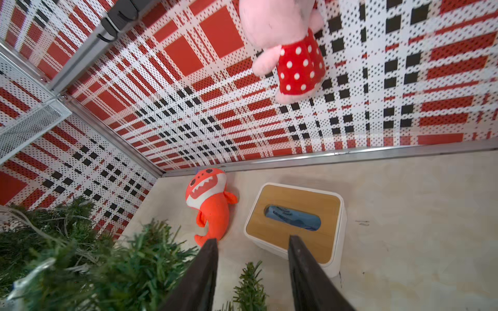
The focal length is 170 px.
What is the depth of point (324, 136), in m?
0.49
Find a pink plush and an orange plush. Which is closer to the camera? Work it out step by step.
Pink plush: pixel (281, 24), depth ≈ 22.3 cm
Orange plush: pixel (208, 197), depth ≈ 46.4 cm
Comparison: 22.3 < 46.4
Closer to the camera: pink plush
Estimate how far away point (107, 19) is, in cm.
33.7
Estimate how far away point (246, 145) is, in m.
0.60
